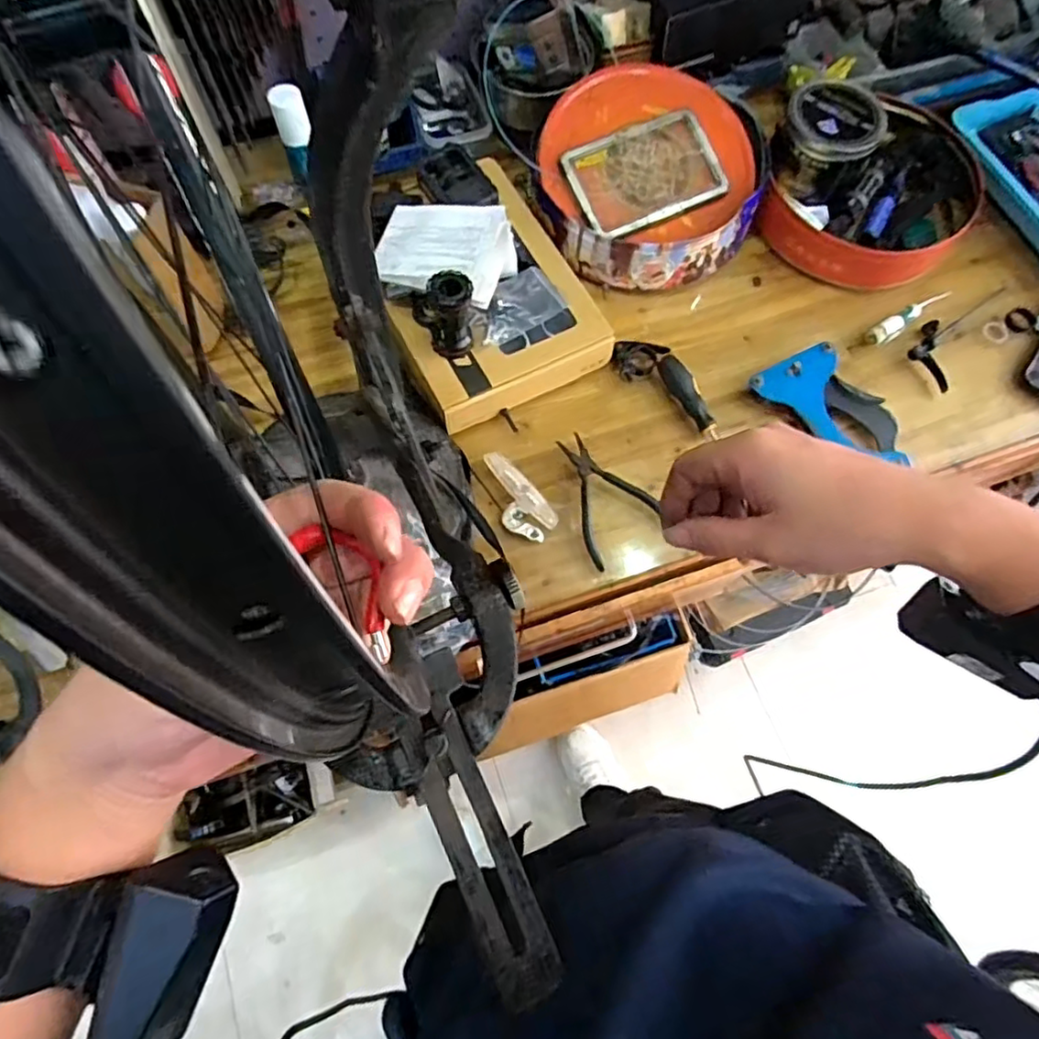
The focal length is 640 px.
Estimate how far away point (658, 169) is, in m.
0.763
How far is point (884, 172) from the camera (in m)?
0.770
